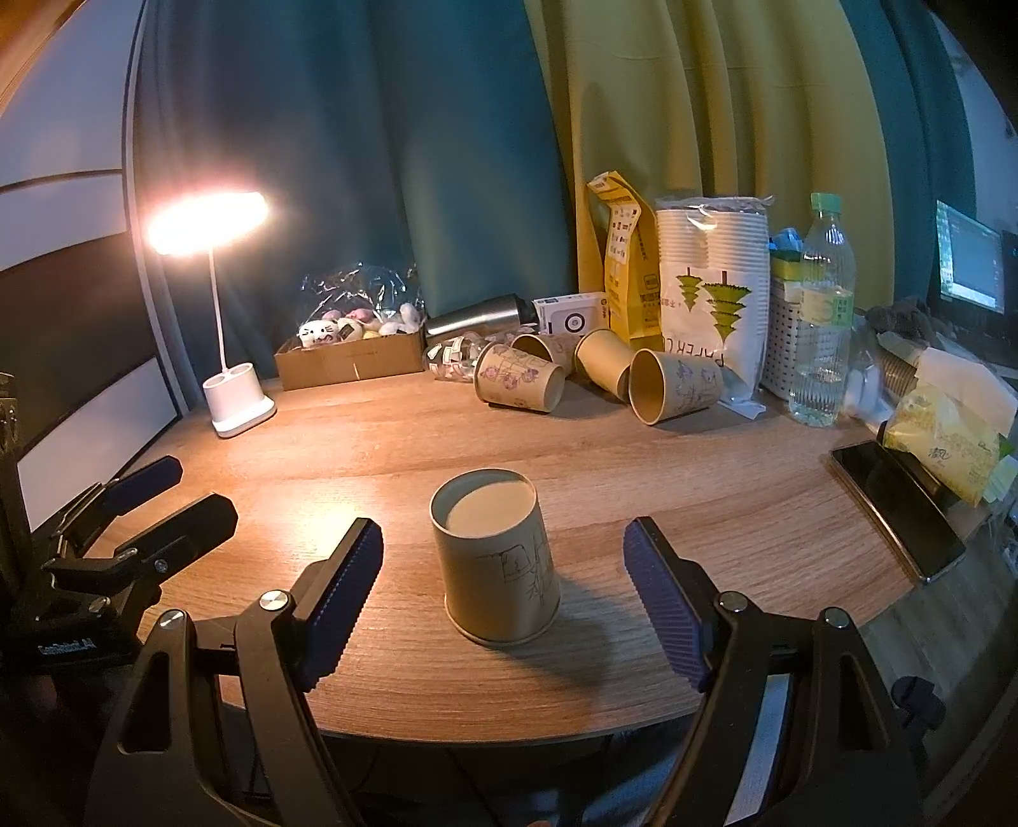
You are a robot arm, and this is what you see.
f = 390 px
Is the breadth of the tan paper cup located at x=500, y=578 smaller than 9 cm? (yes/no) yes
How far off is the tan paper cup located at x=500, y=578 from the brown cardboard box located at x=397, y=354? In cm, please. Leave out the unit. 47.1
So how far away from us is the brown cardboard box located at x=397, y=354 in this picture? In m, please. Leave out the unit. 0.584
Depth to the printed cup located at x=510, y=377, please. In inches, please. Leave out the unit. 16.5
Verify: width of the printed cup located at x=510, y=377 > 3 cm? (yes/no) yes
